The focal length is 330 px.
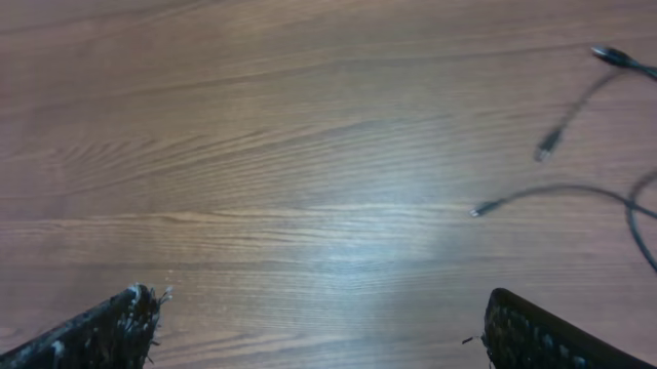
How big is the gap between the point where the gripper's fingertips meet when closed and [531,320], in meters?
0.051

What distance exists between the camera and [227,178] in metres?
0.492

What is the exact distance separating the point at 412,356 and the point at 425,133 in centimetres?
28.3

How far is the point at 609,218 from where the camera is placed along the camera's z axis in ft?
1.285

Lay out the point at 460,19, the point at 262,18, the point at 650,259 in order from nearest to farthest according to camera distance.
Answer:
the point at 650,259, the point at 460,19, the point at 262,18

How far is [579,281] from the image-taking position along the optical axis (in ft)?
1.253

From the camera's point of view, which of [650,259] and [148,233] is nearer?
[650,259]

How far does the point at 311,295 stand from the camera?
0.431m

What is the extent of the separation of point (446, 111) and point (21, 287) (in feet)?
2.267

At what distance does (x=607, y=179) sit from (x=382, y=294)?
309 mm

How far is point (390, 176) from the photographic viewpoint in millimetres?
449

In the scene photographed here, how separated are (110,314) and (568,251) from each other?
0.465 m

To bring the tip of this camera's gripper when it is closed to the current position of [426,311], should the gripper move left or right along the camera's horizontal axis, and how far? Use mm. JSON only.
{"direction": "right", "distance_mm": 123}

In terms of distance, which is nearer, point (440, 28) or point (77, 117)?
point (440, 28)

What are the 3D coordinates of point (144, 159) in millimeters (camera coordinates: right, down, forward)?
(-288, -37, 526)

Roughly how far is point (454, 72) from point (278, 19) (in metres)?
0.291

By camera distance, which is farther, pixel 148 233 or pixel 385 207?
pixel 148 233

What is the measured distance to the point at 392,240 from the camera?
1.410ft

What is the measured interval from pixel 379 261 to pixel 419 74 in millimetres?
271

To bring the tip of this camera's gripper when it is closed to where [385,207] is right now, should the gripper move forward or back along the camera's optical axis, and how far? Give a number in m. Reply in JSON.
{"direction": "forward", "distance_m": 0.346}

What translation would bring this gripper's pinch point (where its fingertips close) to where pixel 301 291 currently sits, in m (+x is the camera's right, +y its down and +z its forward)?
(-0.032, 0.108, 0.340)

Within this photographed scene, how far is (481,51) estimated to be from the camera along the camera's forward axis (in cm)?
46.8

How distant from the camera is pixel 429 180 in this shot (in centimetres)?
43.9

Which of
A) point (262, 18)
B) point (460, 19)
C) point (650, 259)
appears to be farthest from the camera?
point (262, 18)

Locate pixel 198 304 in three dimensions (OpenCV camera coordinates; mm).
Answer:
(-174, 168, 455)

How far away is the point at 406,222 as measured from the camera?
1.417 feet

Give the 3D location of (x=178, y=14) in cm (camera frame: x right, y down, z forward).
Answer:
(-26.1, -29.8, 58.4)
